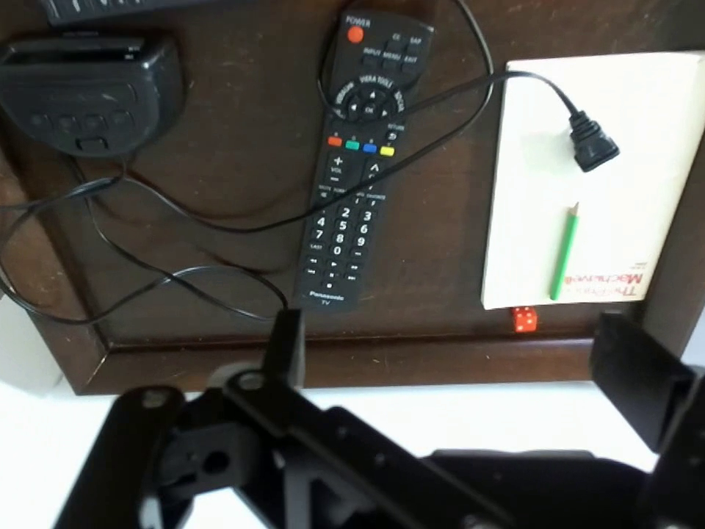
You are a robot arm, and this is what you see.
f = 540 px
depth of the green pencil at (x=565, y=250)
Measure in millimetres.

392 millimetres

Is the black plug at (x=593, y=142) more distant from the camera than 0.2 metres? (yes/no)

yes

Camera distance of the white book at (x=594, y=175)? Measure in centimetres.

36.1 centimetres

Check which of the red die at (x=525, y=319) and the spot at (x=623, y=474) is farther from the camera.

the red die at (x=525, y=319)

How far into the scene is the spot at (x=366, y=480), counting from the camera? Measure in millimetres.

80 millimetres

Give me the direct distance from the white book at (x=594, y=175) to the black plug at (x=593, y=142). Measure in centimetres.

4.0 centimetres

